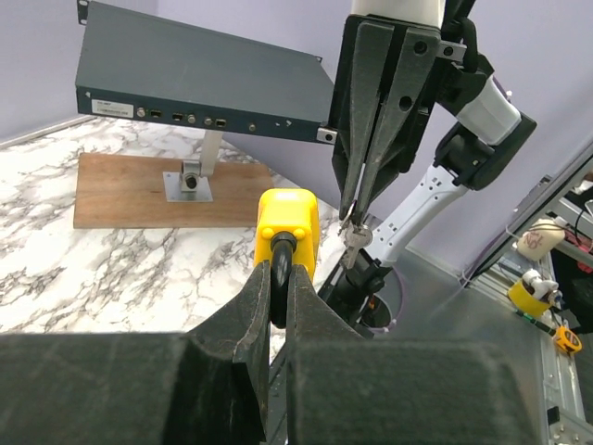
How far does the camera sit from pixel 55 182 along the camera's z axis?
2.393 feet

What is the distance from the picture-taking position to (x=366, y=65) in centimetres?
22.8

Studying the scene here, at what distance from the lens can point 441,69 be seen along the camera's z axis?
0.807ft

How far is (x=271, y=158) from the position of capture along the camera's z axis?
1014 mm

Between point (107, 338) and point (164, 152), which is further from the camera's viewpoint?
point (164, 152)

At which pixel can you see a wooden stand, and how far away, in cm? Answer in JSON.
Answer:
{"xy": [140, 190], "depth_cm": 77.4}

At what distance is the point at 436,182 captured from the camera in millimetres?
584

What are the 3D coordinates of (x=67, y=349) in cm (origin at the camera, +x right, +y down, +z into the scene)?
(-2.2, 1.2, 3.4)

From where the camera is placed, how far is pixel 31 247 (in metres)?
0.616

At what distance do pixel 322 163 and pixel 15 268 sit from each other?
691 mm

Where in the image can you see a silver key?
[357,239]

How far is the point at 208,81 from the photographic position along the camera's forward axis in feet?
1.867

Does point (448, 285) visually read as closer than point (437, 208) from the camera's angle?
No

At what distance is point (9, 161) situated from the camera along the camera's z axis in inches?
28.74

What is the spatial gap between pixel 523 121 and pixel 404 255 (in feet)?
1.611

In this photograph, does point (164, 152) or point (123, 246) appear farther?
point (164, 152)

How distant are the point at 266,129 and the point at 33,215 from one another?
46.3 cm

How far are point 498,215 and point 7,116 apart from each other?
1.098 m

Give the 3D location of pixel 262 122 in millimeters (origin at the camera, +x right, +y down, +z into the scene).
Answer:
(-57, -163, 569)
